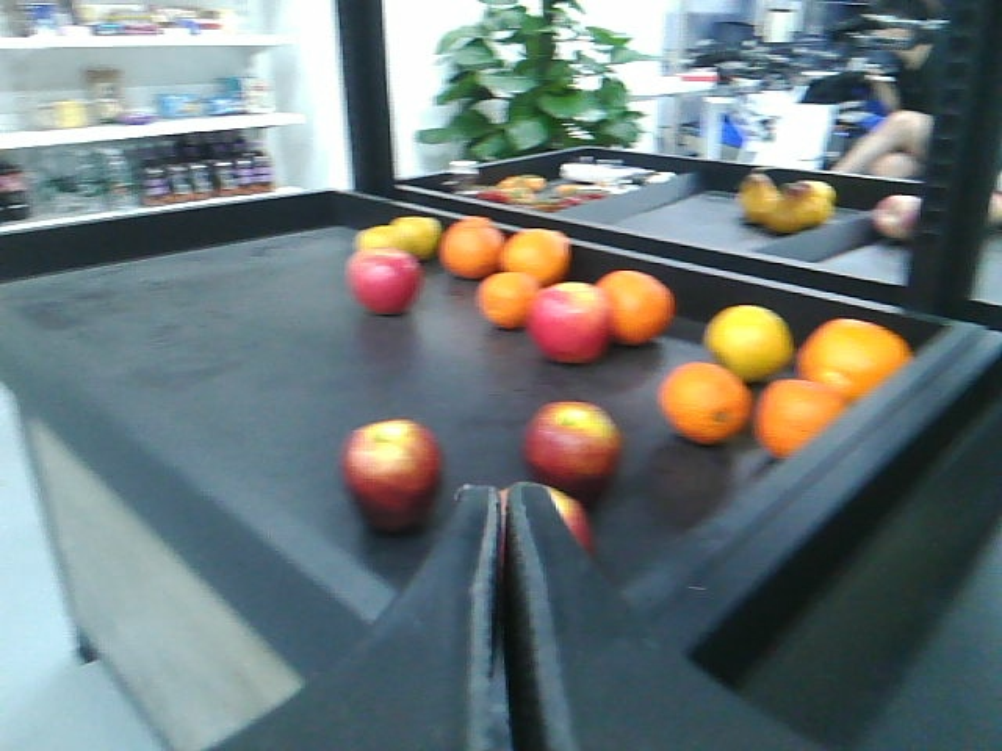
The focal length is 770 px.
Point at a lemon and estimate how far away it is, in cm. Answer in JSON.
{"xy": [749, 340], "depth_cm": 81.2}
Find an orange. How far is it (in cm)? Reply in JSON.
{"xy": [705, 399], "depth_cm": 69.2}
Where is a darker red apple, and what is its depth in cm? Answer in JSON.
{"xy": [384, 274], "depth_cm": 101.9}
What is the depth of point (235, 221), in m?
1.42
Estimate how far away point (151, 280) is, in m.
1.19
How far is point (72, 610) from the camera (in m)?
1.28
